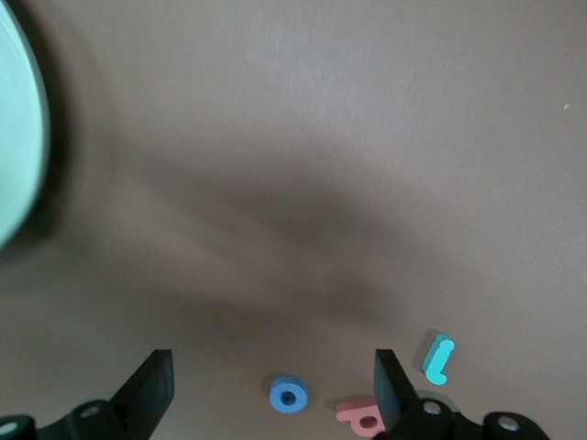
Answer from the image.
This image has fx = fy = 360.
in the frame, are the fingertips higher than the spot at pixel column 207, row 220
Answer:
no
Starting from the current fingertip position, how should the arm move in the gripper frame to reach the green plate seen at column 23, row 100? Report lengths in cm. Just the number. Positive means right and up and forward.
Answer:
[-13.8, 12.6, 3.8]
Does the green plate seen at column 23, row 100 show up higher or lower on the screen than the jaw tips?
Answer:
higher
